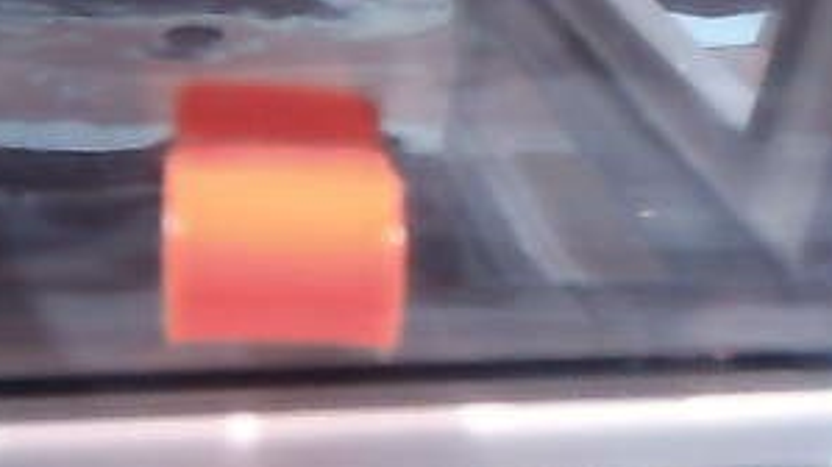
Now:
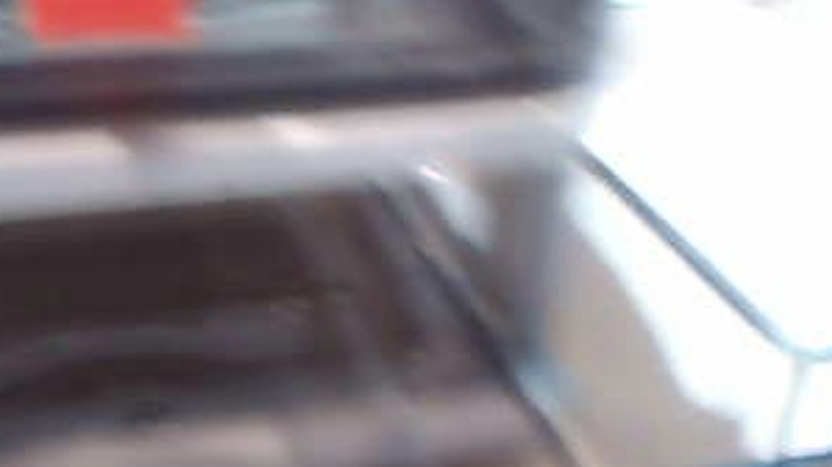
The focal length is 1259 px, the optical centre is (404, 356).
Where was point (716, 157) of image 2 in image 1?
hidden
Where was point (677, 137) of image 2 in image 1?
hidden
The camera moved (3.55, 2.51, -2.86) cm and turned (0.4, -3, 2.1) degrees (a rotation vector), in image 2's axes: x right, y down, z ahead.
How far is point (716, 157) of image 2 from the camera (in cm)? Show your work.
Match in image 1: hidden, so can't triangulate
Estimated depth ≈ 52.1 cm
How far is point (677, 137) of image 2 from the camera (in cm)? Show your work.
Match in image 1: hidden, so can't triangulate
Estimated depth ≈ 53.8 cm
